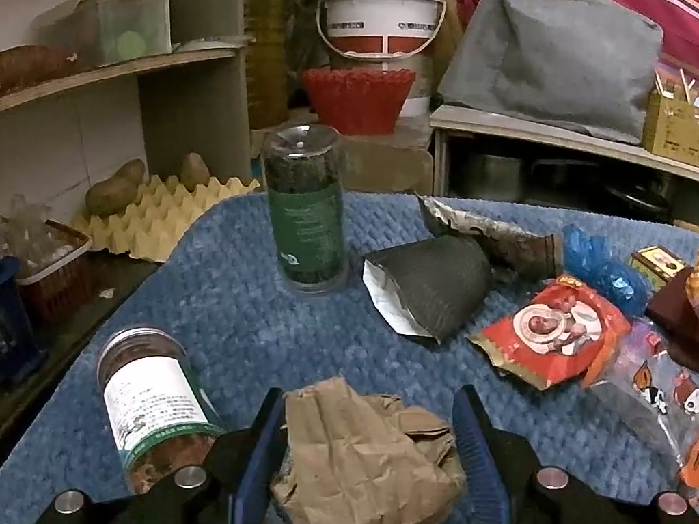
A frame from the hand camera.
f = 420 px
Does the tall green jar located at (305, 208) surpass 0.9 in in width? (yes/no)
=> Yes
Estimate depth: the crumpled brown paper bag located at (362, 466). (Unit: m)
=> 0.088
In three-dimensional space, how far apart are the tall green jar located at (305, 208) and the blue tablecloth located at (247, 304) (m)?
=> 0.092
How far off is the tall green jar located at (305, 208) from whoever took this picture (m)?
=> 0.282
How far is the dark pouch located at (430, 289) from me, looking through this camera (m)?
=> 0.278
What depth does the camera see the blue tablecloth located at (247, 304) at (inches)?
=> 12.6
